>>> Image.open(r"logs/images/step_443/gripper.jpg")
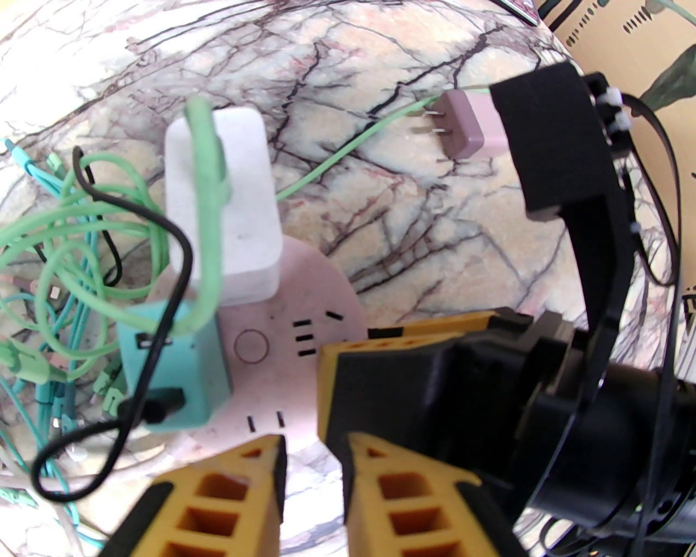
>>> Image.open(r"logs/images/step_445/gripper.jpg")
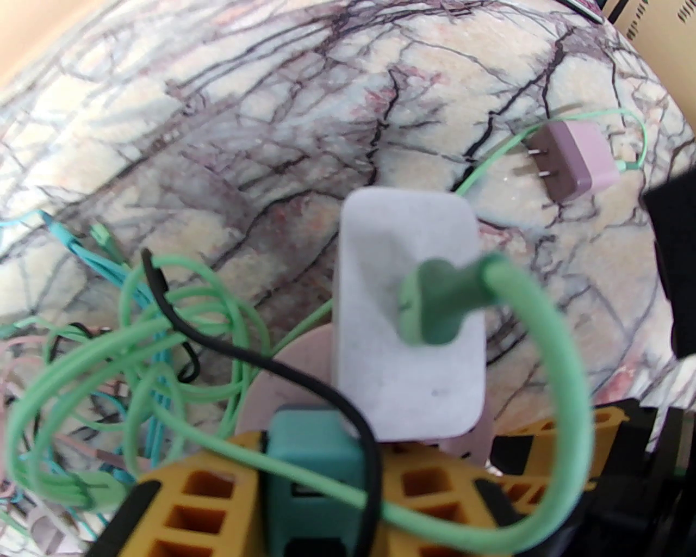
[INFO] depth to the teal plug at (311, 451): 7.0 cm
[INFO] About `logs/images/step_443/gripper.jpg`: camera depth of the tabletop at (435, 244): 20.0 cm
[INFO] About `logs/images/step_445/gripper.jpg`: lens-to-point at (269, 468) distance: 6.8 cm
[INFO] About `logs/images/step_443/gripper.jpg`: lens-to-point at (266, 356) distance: 14.6 cm
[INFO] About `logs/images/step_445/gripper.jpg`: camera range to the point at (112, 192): 18.0 cm
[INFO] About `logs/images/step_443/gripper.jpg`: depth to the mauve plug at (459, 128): 19.1 cm
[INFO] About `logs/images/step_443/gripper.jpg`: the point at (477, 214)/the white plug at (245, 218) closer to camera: the white plug at (245, 218)
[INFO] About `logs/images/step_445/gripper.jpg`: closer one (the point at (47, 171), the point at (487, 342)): the point at (487, 342)
